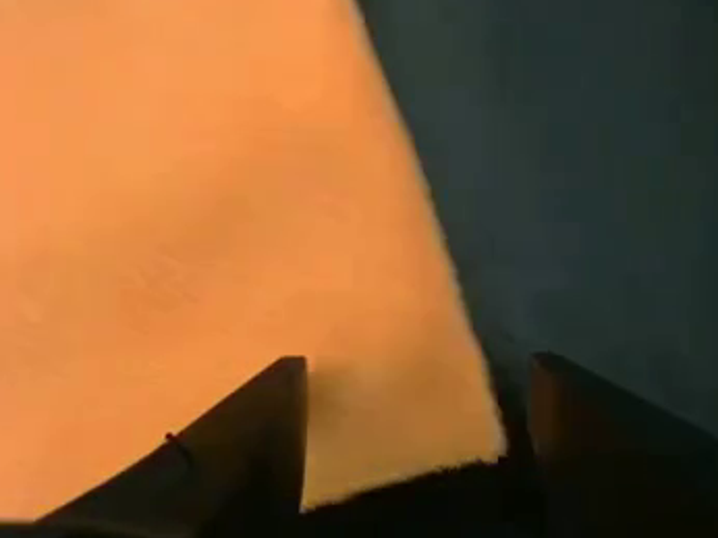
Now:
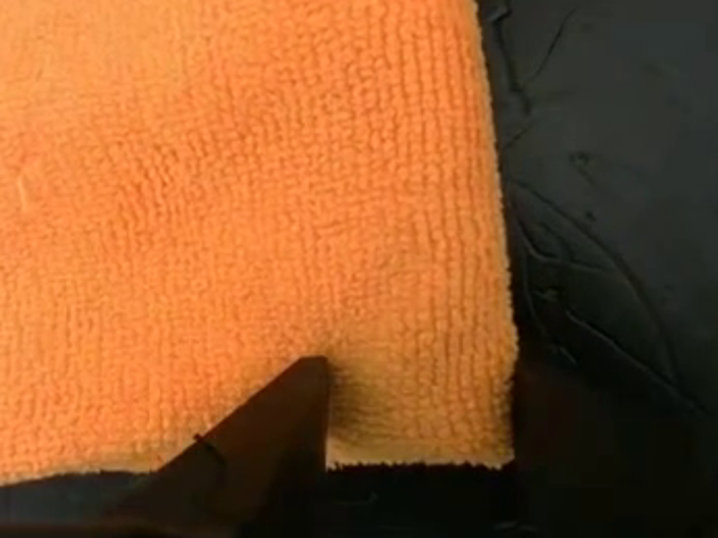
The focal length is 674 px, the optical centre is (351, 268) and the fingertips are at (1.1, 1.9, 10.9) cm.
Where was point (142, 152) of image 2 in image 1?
[150, 258]
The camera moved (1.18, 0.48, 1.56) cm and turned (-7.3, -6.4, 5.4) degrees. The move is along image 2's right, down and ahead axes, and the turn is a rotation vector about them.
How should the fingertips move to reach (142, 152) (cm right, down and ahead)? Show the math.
In image 1: (150, 258)
Lens distortion: small
Corrected for the turn = (150, 258) rotated by (7.3, 6.4, -5.4) degrees = (224, 188)
Parallax in x = 224 - 142 = 82 px
Pixels from centre = 224 - 351 = -127 px
Depth = (focal length * move right - pixels from centre * move ahead) / parallax = (674 * 1.18 - (-127) * 1.56) / 82 = (795.32 - (-198.12)) / 82 = 993.44 / 82 = 12.1 cm
Right of the camera = (x - centre x) * depth / focal length = (142 - 351) * 12.1 / 674 = -3.8 cm
Down from the camera = (y - centre y) * depth / focal length = (152 - 268) * 12.1 / 674 = -2.1 cm
Offset = (right, down, depth) - fingertips = (-3.8, -2.1, 12.1) - (1.1, 1.9, 10.9) = (-4.9, -4.0, 1.2) cm
If I closed now, would that point be between the fingertips? no
